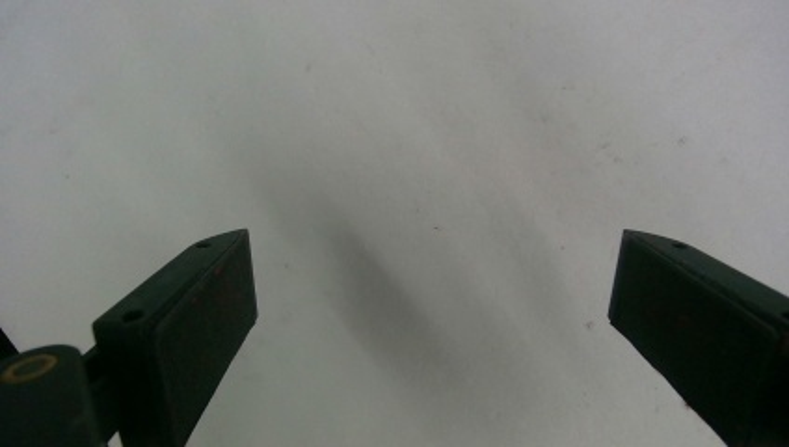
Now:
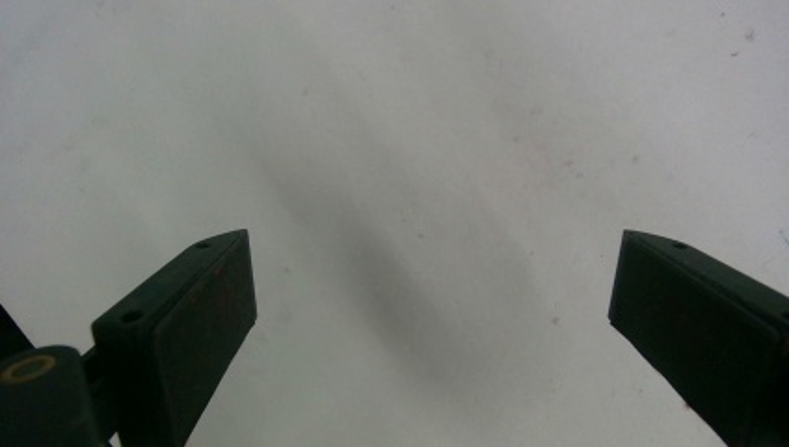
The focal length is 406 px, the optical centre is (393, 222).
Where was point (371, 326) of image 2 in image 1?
[380, 329]
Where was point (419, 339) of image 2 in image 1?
[434, 344]
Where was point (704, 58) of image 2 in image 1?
[766, 23]
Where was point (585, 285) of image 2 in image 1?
hidden
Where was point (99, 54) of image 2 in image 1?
[88, 31]
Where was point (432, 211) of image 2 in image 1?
[449, 200]
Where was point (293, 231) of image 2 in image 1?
[295, 223]
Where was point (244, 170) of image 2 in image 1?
[242, 155]
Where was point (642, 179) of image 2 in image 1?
[690, 164]
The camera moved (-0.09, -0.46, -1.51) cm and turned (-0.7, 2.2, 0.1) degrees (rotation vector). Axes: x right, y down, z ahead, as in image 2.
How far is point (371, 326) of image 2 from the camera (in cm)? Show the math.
Same point in image 1: (380, 329)
Lens distortion: small
Corrected for the turn = (380, 329) rotated by (0.7, -2.2, -0.1) degrees = (365, 324)
Parallax in x = 365 − 371 = -6 px, too small to triangulate
Estimated depth ≈ 14.9 cm
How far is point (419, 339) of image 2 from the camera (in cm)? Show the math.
Same point in image 1: (434, 344)
Lens distortion: small
Corrected for the turn = (434, 344) rotated by (0.7, -2.2, -0.1) degrees = (418, 338)
Parallax in x = 418 − 419 = -1 px, too small to triangulate
Estimated depth ≈ 14.9 cm
